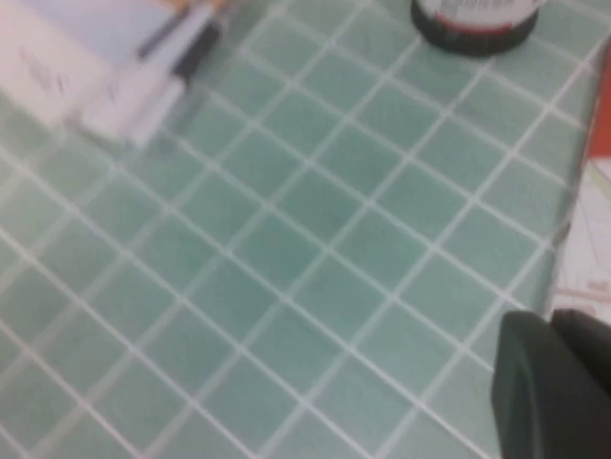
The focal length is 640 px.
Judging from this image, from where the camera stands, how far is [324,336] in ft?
1.16

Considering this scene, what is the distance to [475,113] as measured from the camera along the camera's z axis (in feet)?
1.31

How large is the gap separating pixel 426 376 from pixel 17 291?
24.2 cm

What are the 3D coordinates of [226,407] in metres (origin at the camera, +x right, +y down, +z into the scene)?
(-0.043, 0.097, 0.343)

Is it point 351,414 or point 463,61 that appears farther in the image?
point 463,61

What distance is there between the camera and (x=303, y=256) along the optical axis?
0.37 metres

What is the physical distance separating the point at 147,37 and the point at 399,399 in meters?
0.29

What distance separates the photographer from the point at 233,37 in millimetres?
437

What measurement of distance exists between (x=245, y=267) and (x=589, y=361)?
28.8 cm

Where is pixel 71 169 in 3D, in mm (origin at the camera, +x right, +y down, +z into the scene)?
(-150, -38, 406)

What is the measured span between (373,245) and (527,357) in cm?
28.1

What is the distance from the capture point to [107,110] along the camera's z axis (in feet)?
1.37

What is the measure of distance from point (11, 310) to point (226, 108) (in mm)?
181

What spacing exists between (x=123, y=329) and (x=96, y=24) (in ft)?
0.71

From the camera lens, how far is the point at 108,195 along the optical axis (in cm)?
39.8

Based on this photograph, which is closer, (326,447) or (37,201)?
(326,447)

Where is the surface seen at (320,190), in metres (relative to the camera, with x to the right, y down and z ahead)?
(0.009, -0.024, 0.389)

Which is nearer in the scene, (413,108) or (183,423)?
(183,423)

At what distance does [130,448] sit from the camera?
1.106 feet

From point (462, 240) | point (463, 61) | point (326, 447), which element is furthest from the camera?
point (463, 61)

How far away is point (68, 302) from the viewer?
1.223 feet

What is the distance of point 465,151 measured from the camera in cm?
39.1

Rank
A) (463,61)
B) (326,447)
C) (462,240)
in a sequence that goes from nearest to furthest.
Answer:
(326,447)
(462,240)
(463,61)
